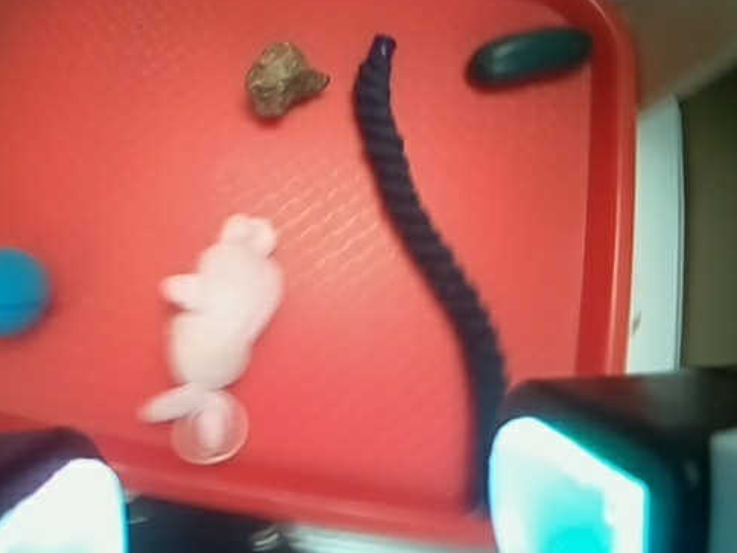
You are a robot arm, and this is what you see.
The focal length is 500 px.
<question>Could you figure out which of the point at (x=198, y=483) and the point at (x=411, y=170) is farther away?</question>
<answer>point at (x=411, y=170)</answer>
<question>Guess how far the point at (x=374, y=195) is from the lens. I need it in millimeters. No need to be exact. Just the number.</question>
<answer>258</answer>
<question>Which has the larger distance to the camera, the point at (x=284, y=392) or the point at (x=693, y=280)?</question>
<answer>point at (x=693, y=280)</answer>
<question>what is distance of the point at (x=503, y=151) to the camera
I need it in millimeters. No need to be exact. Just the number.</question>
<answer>273</answer>
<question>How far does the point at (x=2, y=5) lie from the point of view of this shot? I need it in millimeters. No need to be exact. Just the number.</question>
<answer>234</answer>
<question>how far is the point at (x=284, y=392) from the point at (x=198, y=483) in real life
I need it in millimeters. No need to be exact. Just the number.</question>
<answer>56</answer>
